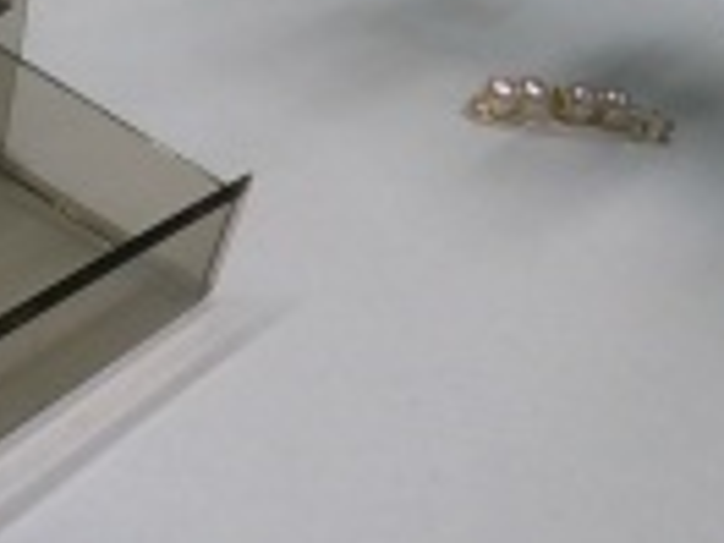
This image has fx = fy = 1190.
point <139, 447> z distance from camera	21.4 cm.
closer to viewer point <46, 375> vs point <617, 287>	Point <46, 375>.
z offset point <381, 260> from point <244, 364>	5.3 cm.
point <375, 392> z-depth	25.2 cm.
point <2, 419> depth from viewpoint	19.9 cm.
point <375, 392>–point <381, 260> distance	5.4 cm.
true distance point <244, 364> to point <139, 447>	3.7 cm.
